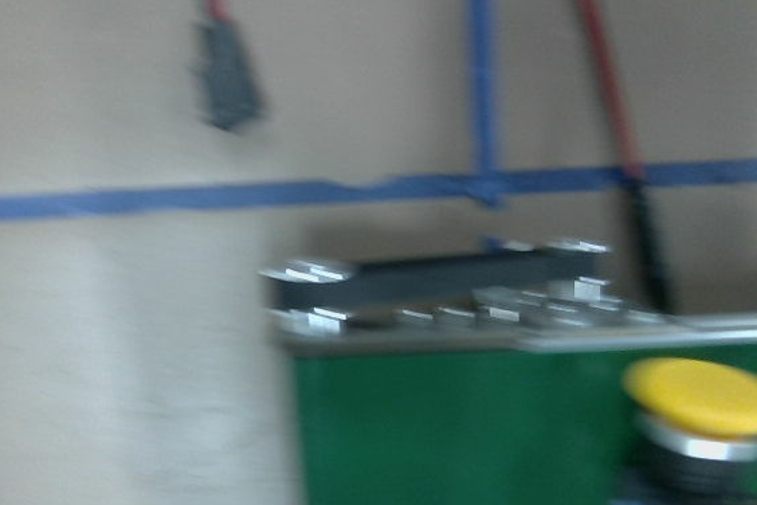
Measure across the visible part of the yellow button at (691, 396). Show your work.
True size ≈ 2.3 cm
Edge pixels: (687, 431), (696, 361)
Size in the image = √((696 − 687)² + (431 − 361)²) = 71 px
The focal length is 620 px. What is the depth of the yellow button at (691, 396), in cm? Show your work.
Distance from the camera = focal length × true size / size in the image = 620 × 2.3 / 71 = 20.1 cm
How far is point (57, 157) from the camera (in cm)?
25.2
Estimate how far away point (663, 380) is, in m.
0.203
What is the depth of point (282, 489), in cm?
29.2
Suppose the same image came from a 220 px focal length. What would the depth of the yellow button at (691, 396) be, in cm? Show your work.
Distance from the camera = focal length × true size / size in the image = 220 × 2.3 / 71 = 7.1 cm
